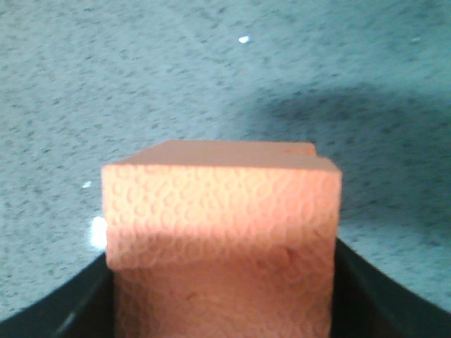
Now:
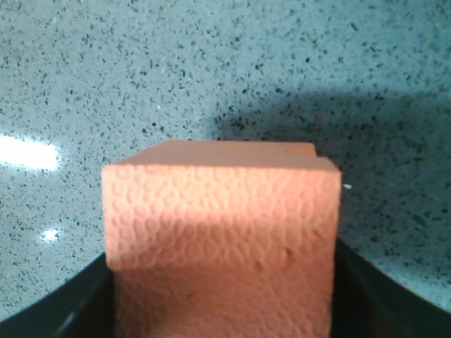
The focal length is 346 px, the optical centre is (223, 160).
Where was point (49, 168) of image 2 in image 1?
out of view
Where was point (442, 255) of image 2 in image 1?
hidden
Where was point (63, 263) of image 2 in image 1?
out of view
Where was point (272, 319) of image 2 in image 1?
moved
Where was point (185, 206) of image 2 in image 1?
moved
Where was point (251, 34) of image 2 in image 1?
[40, 131]
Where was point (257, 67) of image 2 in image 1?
[45, 153]
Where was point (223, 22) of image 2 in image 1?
[21, 123]
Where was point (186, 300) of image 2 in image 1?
moved
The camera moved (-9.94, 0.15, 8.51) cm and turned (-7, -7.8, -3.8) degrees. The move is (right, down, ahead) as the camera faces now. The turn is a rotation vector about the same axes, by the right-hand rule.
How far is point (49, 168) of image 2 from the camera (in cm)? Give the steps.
Match in image 1: out of view, so can't triangulate
Estimated depth ≈ 20.7 cm
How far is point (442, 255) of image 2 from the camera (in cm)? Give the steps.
Match in image 1: hidden, so can't triangulate
Estimated depth ≈ 14.3 cm
